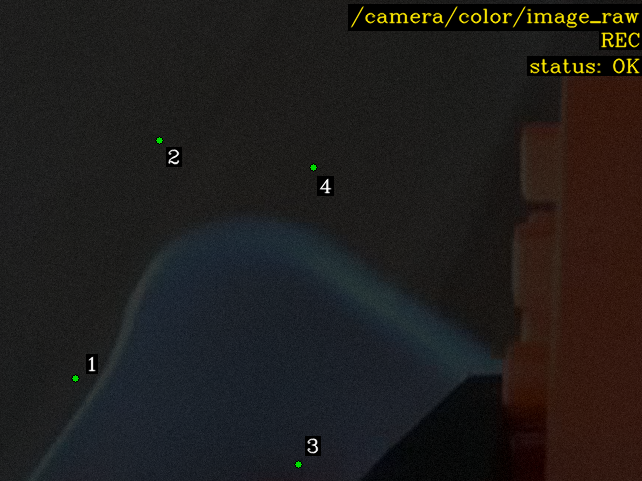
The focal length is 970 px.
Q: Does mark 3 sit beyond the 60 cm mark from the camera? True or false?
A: false
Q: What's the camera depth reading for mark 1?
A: Measured from the camera, mark 1 is 27.2 cm away.
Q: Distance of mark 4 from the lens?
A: From where the picture was taken, mark 4 is about 27.4 cm away.
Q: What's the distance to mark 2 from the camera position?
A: From where the picture was taken, mark 2 is about 27.4 cm away.
